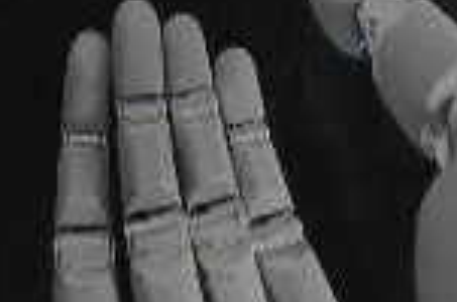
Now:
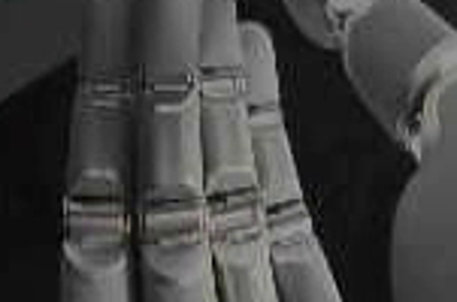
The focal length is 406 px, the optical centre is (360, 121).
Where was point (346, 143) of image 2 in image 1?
out of view
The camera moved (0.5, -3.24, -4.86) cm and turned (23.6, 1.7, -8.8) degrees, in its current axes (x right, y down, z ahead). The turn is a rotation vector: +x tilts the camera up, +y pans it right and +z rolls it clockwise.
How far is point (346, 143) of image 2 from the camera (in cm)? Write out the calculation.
Same point in image 1: out of view, so can't triangulate
Depth by eye ~ 84.0 cm
